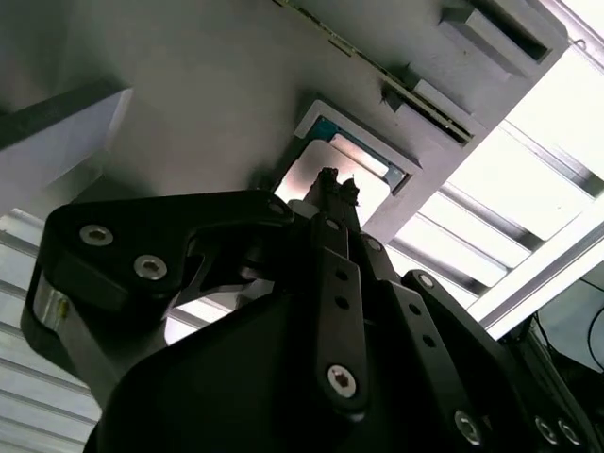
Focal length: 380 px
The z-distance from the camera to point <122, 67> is 15.7 cm.
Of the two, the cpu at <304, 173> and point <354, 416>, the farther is the cpu at <304, 173>.
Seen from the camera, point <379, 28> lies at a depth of 14.5 cm.
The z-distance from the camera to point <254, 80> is 15.8 cm.
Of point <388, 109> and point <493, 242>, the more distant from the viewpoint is point <493, 242>.
